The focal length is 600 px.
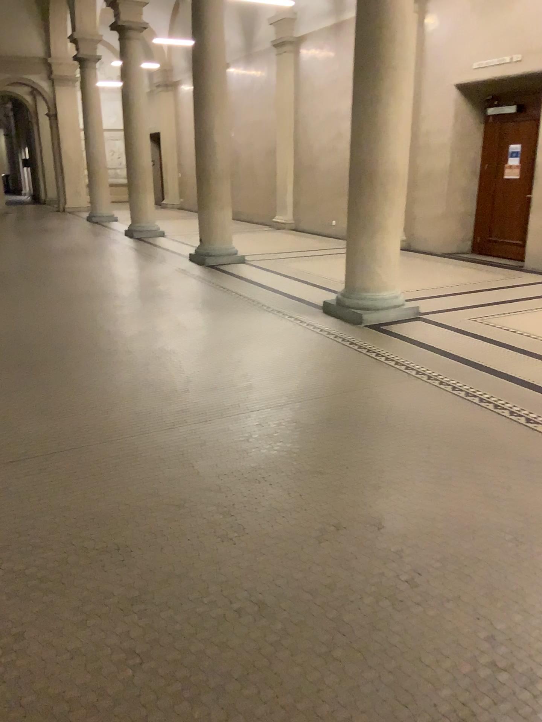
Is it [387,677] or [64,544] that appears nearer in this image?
[387,677]

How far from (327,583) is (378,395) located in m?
1.98

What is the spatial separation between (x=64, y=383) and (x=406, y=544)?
2.70m

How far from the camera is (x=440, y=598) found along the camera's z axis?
7.06ft

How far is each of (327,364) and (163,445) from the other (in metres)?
1.73

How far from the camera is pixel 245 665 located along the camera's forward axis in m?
1.87

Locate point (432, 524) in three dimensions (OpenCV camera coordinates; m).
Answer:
(0.70, 0.74, 2.59)

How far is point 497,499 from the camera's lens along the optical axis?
279cm

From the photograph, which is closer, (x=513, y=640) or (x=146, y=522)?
(x=513, y=640)

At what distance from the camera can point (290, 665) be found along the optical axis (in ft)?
6.14

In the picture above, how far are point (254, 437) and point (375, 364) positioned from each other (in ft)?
5.18

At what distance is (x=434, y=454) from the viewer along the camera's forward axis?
127 inches

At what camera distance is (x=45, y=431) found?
11.4 ft

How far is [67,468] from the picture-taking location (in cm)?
307

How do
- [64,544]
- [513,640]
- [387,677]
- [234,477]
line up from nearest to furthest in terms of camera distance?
[387,677] < [513,640] < [64,544] < [234,477]

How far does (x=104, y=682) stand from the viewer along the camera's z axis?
71.3 inches

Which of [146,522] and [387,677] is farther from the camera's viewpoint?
[146,522]

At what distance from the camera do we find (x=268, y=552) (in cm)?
241

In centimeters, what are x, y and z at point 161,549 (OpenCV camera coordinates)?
(-44, 80, 243)

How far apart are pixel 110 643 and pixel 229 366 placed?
8.96ft

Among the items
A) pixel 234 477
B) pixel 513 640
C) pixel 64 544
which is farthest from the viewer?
pixel 234 477

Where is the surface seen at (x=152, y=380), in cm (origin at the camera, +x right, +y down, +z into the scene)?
(-83, 20, 425)

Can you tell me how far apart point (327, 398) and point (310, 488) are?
3.84 feet
